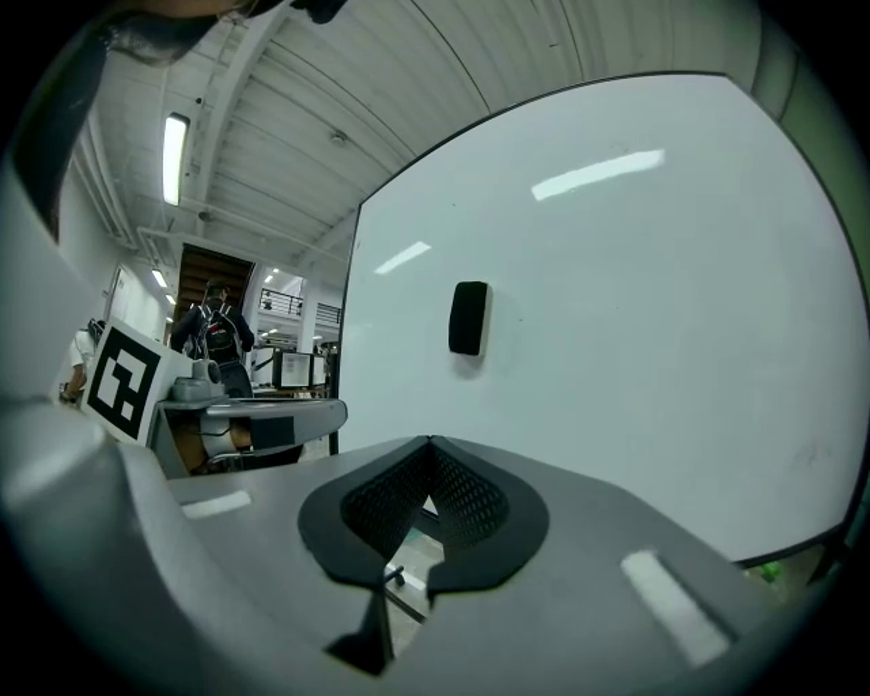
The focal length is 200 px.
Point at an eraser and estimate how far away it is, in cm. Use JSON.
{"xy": [468, 320], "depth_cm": 29.3}
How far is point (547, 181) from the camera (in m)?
0.247
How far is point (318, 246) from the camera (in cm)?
238.9
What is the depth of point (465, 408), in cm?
31.2
